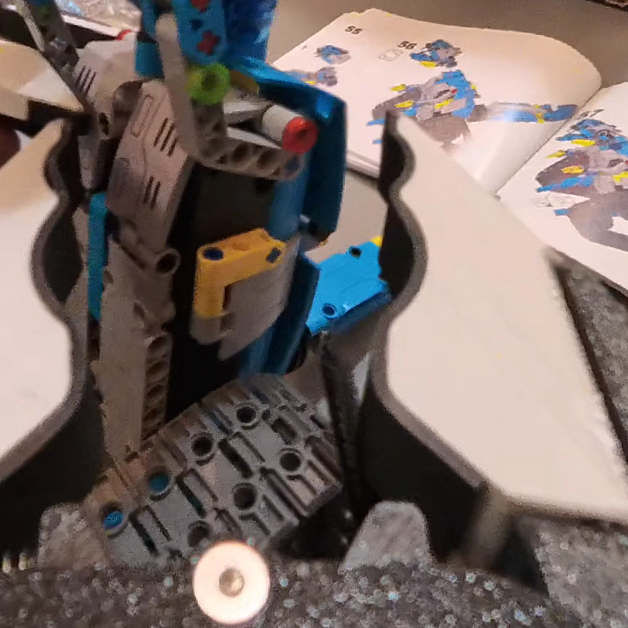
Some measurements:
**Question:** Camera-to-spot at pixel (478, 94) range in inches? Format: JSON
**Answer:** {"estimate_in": 13.2}

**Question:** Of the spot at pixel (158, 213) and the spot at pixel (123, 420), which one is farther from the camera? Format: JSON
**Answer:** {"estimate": "spot at pixel (123, 420)"}

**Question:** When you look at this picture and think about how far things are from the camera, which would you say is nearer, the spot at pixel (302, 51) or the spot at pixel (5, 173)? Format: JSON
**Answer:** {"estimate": "spot at pixel (5, 173)"}

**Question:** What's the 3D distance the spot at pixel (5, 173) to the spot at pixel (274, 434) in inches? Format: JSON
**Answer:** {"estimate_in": 3.4}

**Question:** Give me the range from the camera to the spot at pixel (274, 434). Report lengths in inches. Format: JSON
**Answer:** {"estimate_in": 6.1}

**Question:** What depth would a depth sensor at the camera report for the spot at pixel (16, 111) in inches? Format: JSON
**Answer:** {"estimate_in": 5.5}

